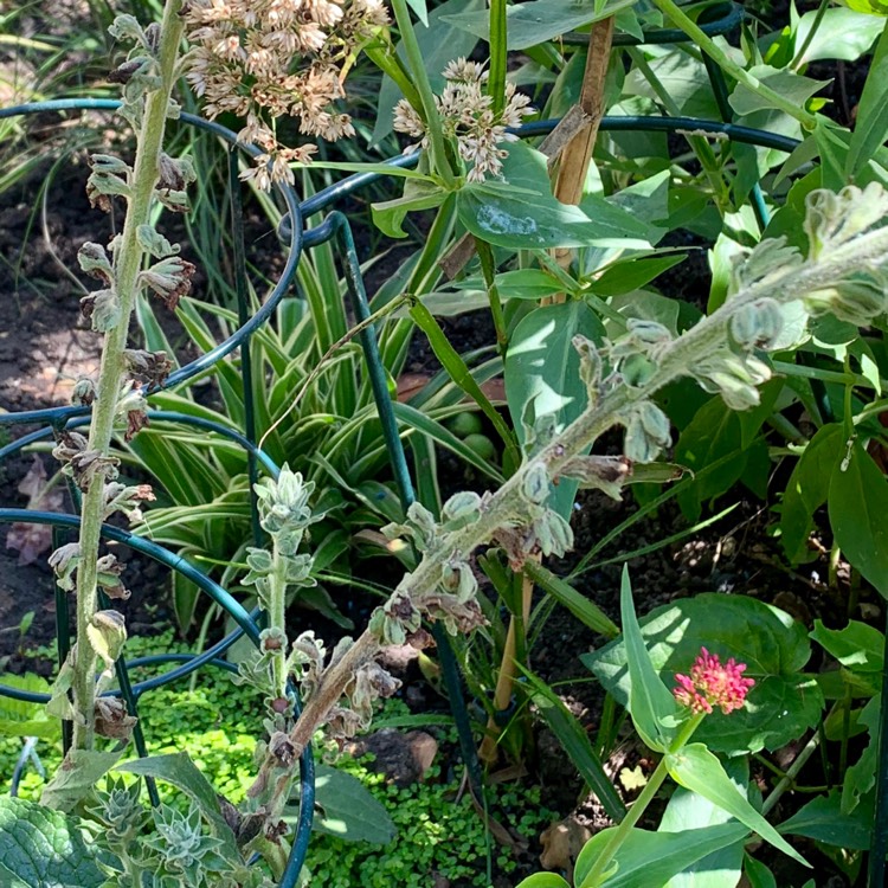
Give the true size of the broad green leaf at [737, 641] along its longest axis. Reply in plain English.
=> Around 5.1 inches long.
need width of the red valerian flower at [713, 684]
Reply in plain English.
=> 1.2 inches or so.
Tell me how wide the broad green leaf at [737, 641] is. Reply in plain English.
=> Close to 3.2 inches.
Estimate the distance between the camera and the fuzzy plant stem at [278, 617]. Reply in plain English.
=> Close to 25.2 inches.
